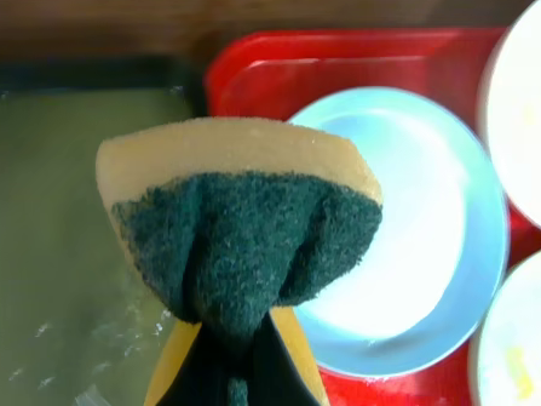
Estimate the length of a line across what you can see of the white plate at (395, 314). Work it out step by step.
Real span ≈ 18.6 cm
Edge pixels: (396, 90), (405, 372)
Span in the image = √((405 - 396)² + (372 - 90)²) = 282 px
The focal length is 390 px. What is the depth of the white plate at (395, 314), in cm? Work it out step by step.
Distance from the camera = focal length × real span / span in the image = 390 × 18.6 / 282 = 25.7 cm
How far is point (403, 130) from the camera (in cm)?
27.6
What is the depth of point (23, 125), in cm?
23.7
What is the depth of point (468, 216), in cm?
28.2
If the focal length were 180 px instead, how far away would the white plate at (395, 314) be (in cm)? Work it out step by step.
Distance from the camera = focal length × real span / span in the image = 180 × 18.6 / 282 = 11.9 cm
